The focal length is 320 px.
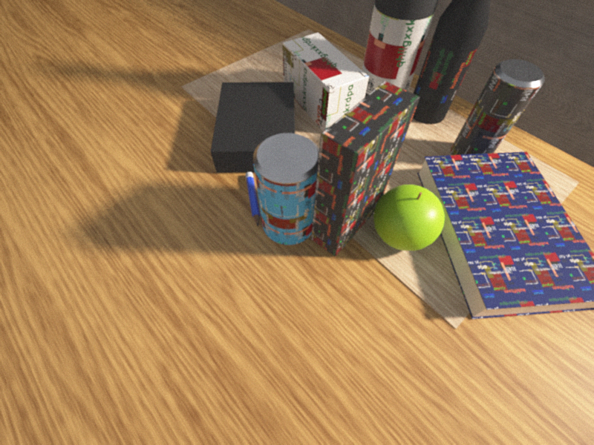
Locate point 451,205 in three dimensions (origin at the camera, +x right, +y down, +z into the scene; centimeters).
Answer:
(18.4, -2.0, 38.5)

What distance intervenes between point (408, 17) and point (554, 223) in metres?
0.296

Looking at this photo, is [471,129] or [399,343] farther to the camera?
[471,129]

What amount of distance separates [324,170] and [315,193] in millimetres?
47

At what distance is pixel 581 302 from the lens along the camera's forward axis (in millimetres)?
330

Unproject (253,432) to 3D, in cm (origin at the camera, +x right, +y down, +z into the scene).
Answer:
(-3.9, 18.6, 28.7)

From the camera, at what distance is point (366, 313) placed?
0.347m

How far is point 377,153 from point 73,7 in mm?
836

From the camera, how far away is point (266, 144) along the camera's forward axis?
314mm

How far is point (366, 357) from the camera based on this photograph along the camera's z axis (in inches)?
12.69

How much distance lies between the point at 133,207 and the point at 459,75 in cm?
47.4

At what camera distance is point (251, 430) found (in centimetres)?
28.8

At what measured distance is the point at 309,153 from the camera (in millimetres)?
307

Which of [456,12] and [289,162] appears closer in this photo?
[289,162]

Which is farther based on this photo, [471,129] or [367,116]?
[471,129]

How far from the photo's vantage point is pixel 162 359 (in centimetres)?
32.0

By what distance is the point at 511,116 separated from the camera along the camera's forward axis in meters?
0.383
